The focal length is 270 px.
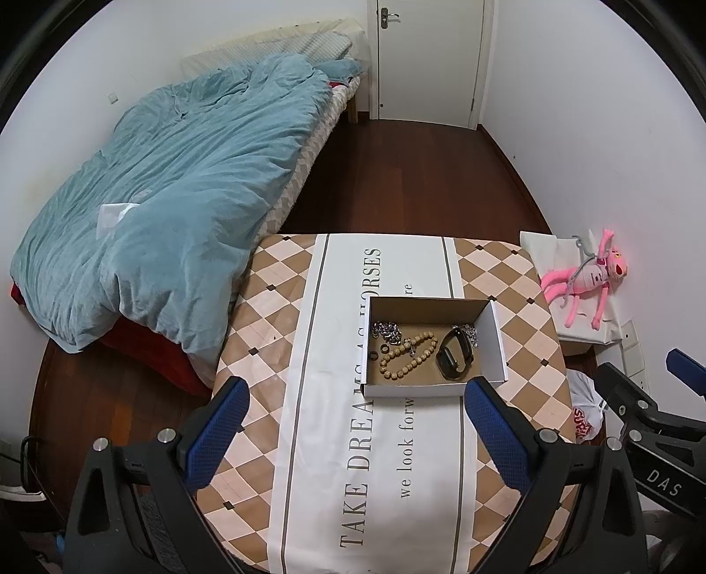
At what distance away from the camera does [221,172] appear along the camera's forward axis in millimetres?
435

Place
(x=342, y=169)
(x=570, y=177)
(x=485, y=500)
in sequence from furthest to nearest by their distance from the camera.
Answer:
(x=342, y=169)
(x=570, y=177)
(x=485, y=500)

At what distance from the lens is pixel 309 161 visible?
29.44 inches

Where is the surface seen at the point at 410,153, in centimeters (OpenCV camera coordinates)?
(35.7, -95.2, 155.5)

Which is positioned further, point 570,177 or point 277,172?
point 570,177

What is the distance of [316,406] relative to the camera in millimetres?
343

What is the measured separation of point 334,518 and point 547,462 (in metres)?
0.32

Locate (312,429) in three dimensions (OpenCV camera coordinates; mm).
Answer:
(-56, 170, 326)

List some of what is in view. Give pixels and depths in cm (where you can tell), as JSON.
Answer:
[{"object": "wooden bead bracelet", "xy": [408, 356]}, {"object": "shallow white cardboard box", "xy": [493, 339], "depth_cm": 32.4}, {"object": "black wristband", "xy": [454, 356]}, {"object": "table", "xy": [264, 318], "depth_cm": 41.9}, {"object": "silver chain", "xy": [387, 330]}, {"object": "pink plush toy", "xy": [587, 278], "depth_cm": 64.7}]

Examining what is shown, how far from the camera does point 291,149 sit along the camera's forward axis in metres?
0.59

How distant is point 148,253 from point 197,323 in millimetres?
134

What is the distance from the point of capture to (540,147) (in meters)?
1.01

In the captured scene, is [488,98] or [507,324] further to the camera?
[488,98]

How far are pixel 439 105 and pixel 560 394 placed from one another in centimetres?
227.2

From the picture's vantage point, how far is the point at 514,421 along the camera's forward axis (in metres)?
0.07

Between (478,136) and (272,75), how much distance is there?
1.68m

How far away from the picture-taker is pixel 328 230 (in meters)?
1.17

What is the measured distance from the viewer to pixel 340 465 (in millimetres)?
299
